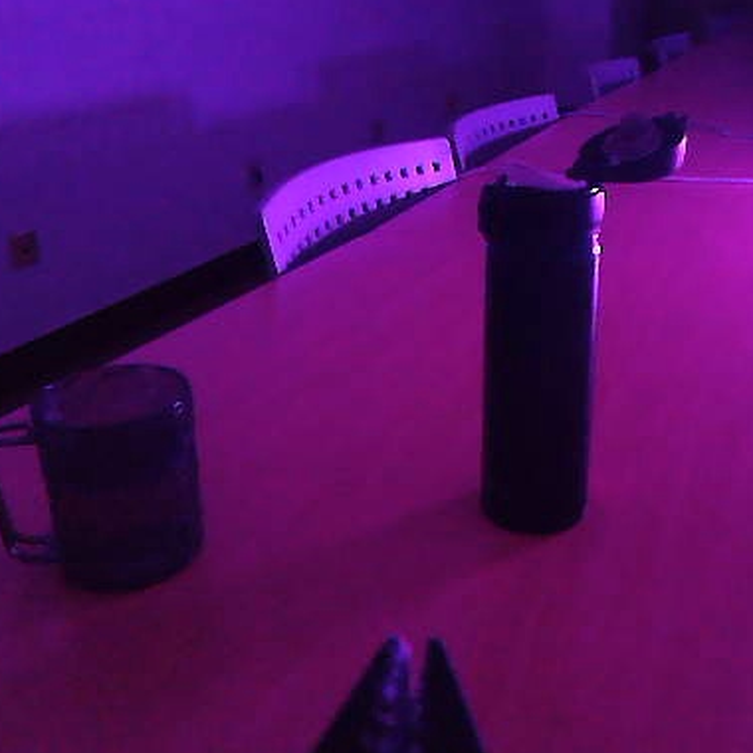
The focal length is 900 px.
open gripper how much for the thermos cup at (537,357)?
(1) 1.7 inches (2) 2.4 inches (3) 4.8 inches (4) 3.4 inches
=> (2) 2.4 inches
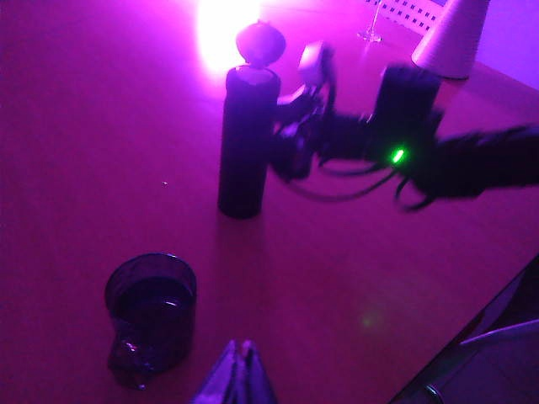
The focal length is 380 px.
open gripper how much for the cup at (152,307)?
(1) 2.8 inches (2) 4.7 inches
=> (1) 2.8 inches
